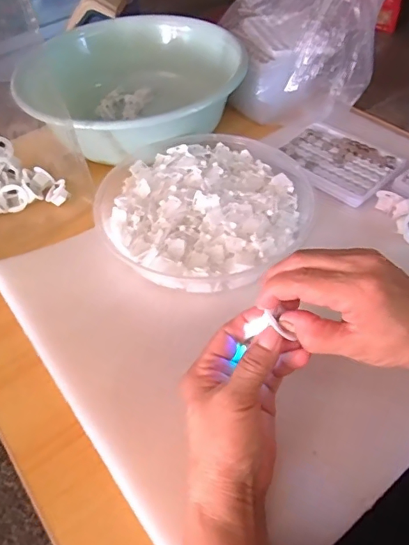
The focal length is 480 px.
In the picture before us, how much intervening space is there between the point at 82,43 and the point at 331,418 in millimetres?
585

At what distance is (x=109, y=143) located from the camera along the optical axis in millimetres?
561

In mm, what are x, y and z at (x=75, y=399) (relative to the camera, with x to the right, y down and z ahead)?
(-103, 100, 378)

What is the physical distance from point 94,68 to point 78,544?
1.981 feet

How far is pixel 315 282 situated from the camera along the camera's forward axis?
0.995ft

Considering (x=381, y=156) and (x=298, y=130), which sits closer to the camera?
(x=381, y=156)

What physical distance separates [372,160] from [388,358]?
1.055 ft

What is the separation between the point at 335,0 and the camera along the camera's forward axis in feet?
1.72

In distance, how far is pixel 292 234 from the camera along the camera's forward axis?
0.49m

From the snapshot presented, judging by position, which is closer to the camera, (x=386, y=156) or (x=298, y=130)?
(x=386, y=156)

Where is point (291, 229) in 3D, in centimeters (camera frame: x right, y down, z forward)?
(8.9, -4.6, 49.1)

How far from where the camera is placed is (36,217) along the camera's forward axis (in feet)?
1.87

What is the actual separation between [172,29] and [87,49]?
133 mm

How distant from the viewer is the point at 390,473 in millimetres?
359

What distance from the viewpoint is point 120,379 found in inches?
15.46

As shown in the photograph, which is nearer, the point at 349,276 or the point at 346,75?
the point at 349,276

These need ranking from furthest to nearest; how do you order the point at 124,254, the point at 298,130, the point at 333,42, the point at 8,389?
the point at 298,130 > the point at 333,42 > the point at 124,254 > the point at 8,389

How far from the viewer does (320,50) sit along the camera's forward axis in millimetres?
546

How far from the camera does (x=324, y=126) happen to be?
609 millimetres

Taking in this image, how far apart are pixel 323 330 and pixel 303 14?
1.532ft

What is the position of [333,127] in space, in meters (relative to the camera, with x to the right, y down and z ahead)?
(0.165, -0.187, 0.608)

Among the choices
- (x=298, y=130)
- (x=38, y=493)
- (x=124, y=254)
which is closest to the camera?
(x=38, y=493)

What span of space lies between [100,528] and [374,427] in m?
0.22
